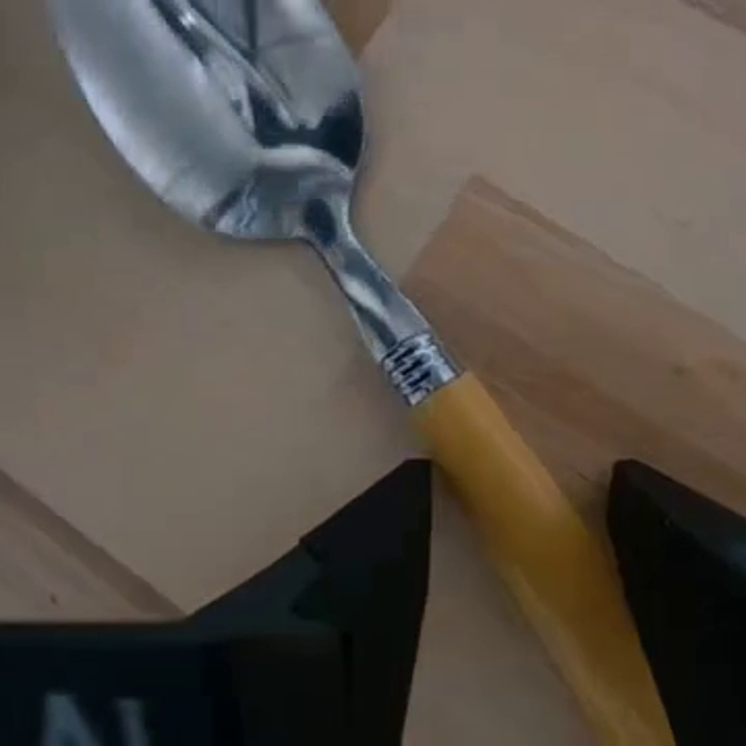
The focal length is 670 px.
**what in-plane offset gets the end effector aligned with the spoon at pixel (x=361, y=311) in the wrist cam view**
27 mm left / 29 mm up.

**Can you tell how far the spoon at pixel (x=361, y=311) is from the camera?**
108 mm.

